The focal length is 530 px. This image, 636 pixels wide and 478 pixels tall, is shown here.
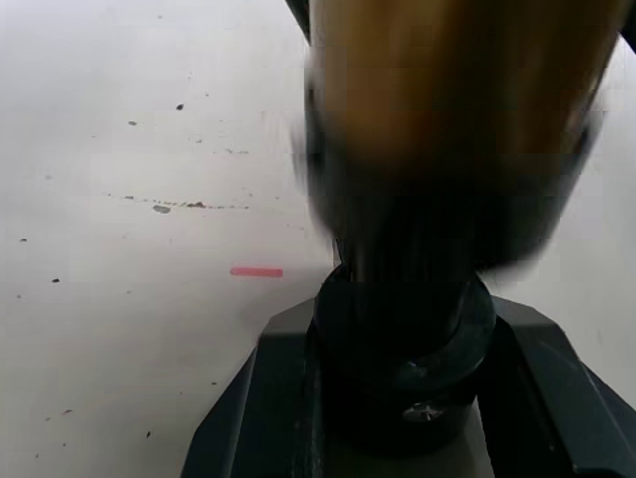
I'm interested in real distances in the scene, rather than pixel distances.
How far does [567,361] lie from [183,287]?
78 mm

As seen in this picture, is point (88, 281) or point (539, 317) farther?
point (88, 281)

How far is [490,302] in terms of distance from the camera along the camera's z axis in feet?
0.248

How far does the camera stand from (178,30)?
7.98 inches

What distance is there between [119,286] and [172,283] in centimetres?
1.1

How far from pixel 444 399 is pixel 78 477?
0.061 m

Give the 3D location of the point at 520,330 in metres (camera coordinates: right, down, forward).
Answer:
(0.029, 0.013, 0.072)

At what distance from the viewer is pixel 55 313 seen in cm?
10.8

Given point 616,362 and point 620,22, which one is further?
point 616,362

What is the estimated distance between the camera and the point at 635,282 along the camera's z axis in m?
0.120

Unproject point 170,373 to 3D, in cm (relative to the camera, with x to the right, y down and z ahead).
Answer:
(-2.8, 2.5, 9.8)

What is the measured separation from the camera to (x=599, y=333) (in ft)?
0.356

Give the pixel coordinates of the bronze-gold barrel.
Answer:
(466, 60)

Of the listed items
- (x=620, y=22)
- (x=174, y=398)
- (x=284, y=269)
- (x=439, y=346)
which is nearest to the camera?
(x=620, y=22)

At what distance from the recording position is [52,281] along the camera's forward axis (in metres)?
0.113

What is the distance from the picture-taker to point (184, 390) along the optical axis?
9.5 cm

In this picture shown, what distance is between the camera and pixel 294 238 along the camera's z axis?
12.5 centimetres

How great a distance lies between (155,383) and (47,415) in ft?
0.062
